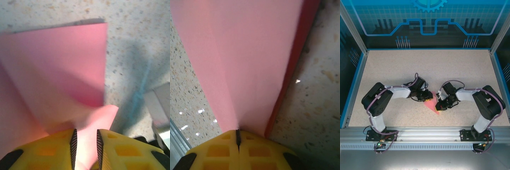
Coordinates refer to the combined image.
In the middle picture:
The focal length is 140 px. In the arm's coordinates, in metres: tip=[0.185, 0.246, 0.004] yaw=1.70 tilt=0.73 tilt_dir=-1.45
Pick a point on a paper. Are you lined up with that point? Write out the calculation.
Paper: at (241, 53)
Going straight down, the gripper lands at: (241, 136)
Offset right in the image ≈ 0.002 m
Offset up in the image ≈ 0.056 m
Image right, in the arm's axes = (cos(yaw), sin(yaw)) = (cos(1.70), sin(1.70)) = (-0.129, 0.992)
Image up, in the arm's axes = (-sin(yaw), cos(yaw)) = (-0.992, -0.129)
Move = offset right × image right + offset up × image up = 0.002 × (-0.129, 0.992) + 0.056 × (-0.992, -0.129) = (-0.056, -0.005) m
Goal = tip + move = (0.185, 0.246) + (-0.056, -0.005) = (0.129, 0.241) m
Length of the move = √((-0.056)² + (-0.005)²) = 0.056 m
Lined up (within 0.02 m)? 0.056 ≥ 0.02, so no
